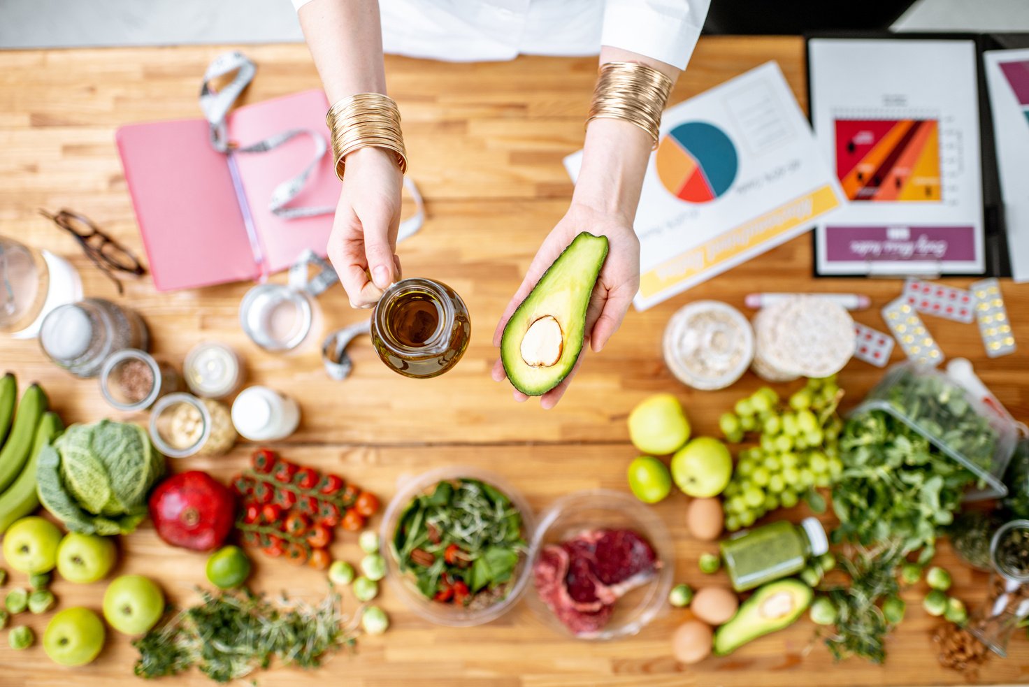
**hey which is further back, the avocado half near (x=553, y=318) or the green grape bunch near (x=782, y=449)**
the green grape bunch

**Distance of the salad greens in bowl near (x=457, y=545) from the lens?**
894 millimetres

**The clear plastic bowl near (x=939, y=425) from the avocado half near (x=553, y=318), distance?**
494 millimetres

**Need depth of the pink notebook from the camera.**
928 millimetres

